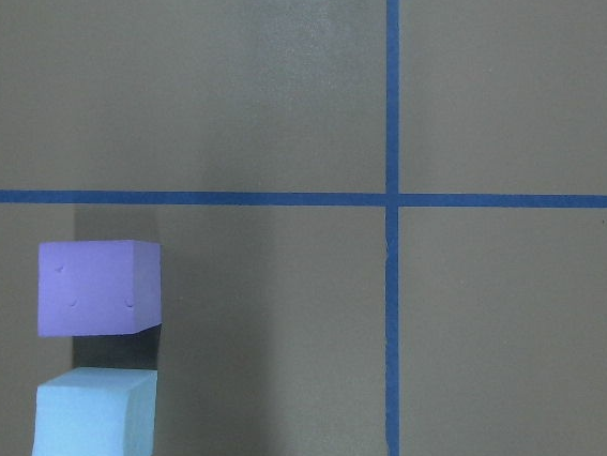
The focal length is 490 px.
### From the camera, how far is the purple block at (x=99, y=289), in mm? Roughly is fine.
320 millimetres.

### Would you say point (x=589, y=75) lies more than 200 millimetres from where the camera is? Answer yes or no.
Yes.

### distance point (x=50, y=216) and the purple block at (x=99, y=289)
(in mm) Roughly is fine.
103 millimetres.

### what depth is point (x=24, y=108) at
(in mm) Roughly is fine.
391 millimetres.

### Estimate the distance from the camera to point (x=368, y=239). (in mm) Roughly is fine.
382 millimetres.

